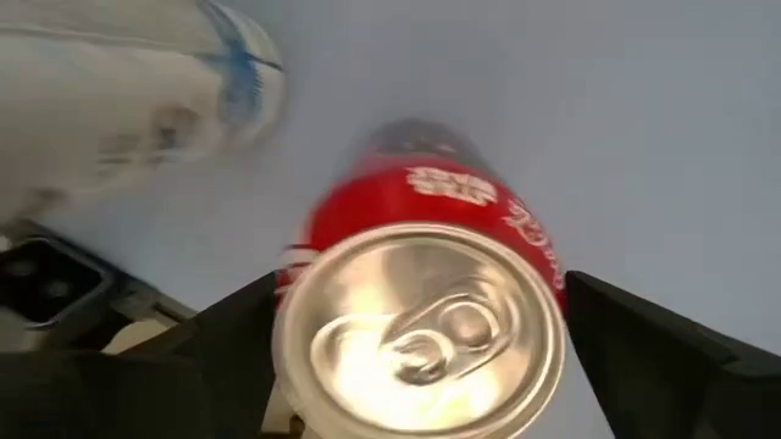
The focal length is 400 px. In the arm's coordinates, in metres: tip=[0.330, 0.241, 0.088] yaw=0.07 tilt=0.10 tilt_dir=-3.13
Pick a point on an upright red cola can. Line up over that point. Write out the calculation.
Upright red cola can: at (421, 329)
Going straight down, the gripper lands at: (432, 289)
Offset right in the image ≈ -0.001 m
Offset up in the image ≈ 0.011 m (measured parallel to the ground, though from here the point appears below the landing spot)
Image right, in the arm's axes = (cos(yaw), sin(yaw)) = (cos(0.07), sin(0.07)) = (0.998, 0.070)
Image up, in the arm's axes = (-sin(yaw), cos(yaw)) = (-0.070, 0.998)
Move = offset right × image right + offset up × image up = -0.001 × (0.998, 0.070) + 0.011 × (-0.070, 0.998) = (-0.002, 0.011) m
Target = tip + move = (0.330, 0.241) + (-0.002, 0.011) = (0.328, 0.252) m
Length of the move = √((-0.002)² + 0.011²) = 0.011 m
Lined up to begin with (within 0.02 m)? 0.011 < 0.02, so yes
